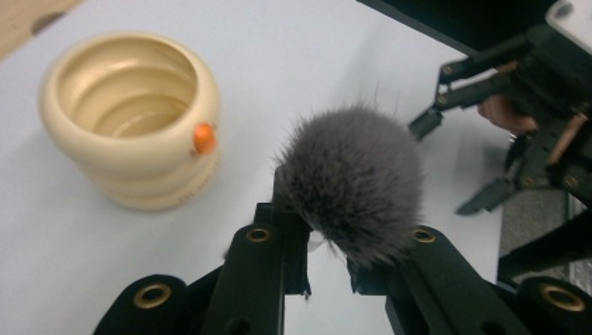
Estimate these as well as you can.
(1) How far away does the spot at (465, 268) sit from the point where this was shot?
Solution: Roughly 6.4 centimetres from the viewpoint.
(2) Compute the depth of the spot at (244, 71) in camera coordinates.
Solution: Approximately 32.9 centimetres.
(3) Tell me how far into the scene the spot at (457, 186) sits, measured from the camera.
Solution: I'd estimate 32.6 centimetres.
